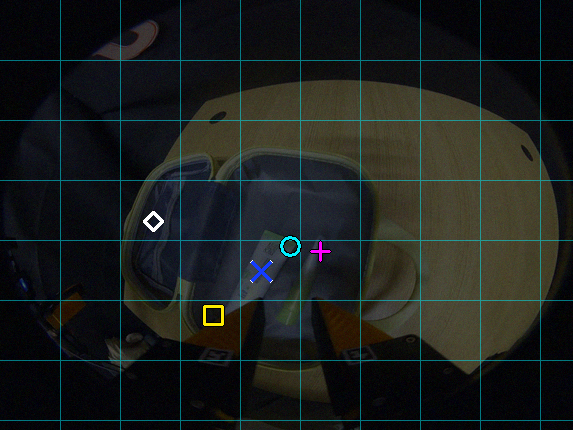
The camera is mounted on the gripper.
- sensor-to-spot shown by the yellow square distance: 23.5cm
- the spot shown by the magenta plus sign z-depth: 24.0cm
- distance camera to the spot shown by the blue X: 24.4cm
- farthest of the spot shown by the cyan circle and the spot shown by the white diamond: The spot shown by the white diamond
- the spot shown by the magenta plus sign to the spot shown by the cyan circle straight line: 4.2cm
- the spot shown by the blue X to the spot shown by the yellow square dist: 11.3cm
